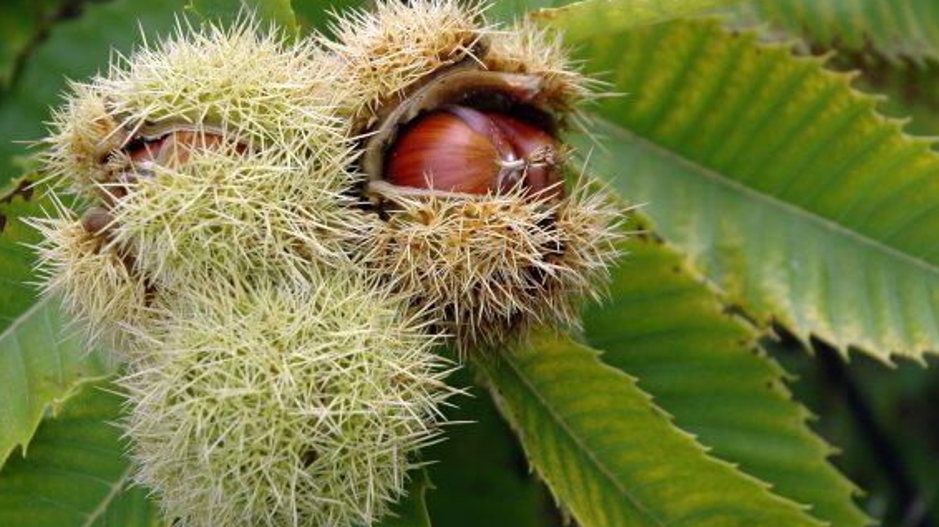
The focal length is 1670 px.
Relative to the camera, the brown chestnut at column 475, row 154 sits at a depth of 30.7 centimeters.
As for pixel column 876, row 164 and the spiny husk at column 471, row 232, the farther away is pixel column 876, row 164.
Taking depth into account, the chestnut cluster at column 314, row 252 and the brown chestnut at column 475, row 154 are 3.6 centimeters apart.
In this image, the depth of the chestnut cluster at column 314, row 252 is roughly 29.6 centimeters.
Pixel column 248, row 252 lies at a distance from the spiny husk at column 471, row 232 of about 4.0 centimeters.
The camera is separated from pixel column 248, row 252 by 29.4 centimeters.
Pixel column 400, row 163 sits 31.3 centimeters from the camera.
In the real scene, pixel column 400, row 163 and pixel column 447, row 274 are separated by 2.8 centimeters, point to point.
